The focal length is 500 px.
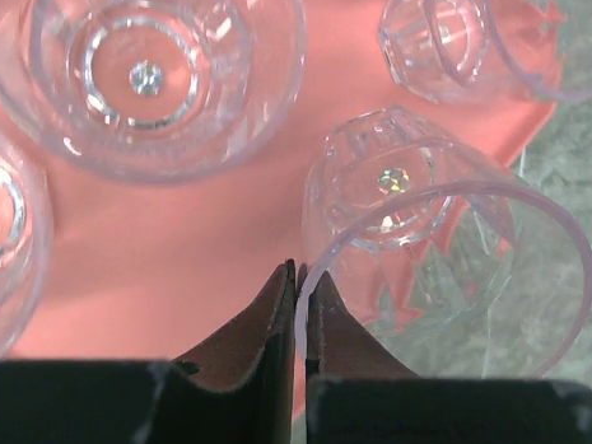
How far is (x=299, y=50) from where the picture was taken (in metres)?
0.234

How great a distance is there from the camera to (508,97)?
0.900 feet

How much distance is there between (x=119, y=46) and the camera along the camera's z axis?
20.9 centimetres

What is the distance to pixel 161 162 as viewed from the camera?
220 mm

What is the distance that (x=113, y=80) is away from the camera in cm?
21.0

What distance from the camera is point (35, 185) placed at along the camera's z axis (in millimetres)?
205

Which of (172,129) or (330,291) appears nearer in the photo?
(330,291)

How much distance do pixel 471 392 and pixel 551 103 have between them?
0.952 feet

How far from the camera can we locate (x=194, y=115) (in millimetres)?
222

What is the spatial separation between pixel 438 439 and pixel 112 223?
20.7 cm

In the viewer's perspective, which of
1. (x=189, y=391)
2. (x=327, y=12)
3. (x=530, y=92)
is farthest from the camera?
(x=530, y=92)

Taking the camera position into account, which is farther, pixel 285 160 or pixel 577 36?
pixel 577 36

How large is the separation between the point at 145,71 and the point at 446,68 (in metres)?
0.152

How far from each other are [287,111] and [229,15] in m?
0.049

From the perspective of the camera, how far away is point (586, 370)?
32.5 cm

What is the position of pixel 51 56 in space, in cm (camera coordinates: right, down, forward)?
(-9.7, -6.6, 20.2)

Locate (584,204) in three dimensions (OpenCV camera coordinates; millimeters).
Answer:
(186, -11, 307)

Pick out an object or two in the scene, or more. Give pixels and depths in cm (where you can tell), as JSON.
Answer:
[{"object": "tray", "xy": [177, 256], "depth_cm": 22.8}, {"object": "big glass", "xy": [139, 52]}]
